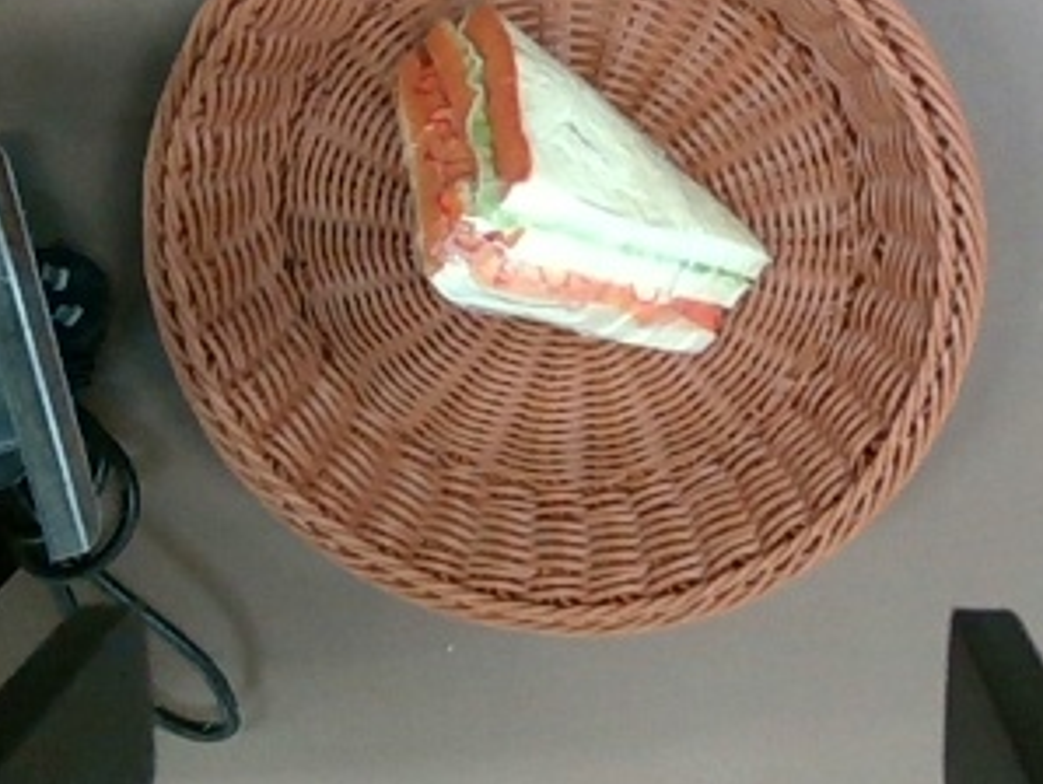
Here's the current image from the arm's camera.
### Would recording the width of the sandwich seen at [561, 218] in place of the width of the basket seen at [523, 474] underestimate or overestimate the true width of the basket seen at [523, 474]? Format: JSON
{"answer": "underestimate"}

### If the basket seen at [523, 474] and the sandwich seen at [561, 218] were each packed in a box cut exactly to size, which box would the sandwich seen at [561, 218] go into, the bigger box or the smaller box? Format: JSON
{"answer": "the smaller box"}

